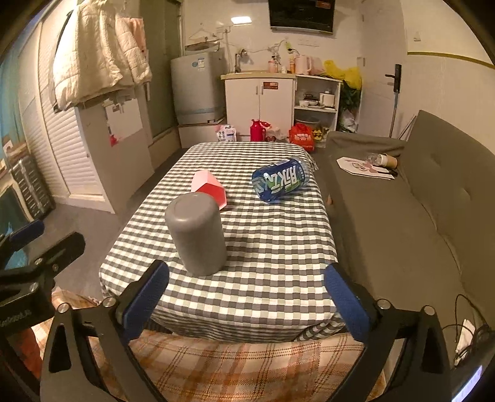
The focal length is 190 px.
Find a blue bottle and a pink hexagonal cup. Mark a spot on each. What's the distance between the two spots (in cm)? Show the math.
Blue bottle: at (274, 180), depth ≈ 34.7 cm
Pink hexagonal cup: at (203, 182), depth ≈ 33.1 cm
Gap in the image plane ≈ 12.7 cm
Depth gap = 34.7 - 33.1 = 1.6 cm
Total distance = √(gap in the image plane² + depth gap²) = √(12.7² + 1.6²) = 12.8 cm
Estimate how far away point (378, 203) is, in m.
0.696
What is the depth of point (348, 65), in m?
1.562
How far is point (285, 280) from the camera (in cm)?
24.7
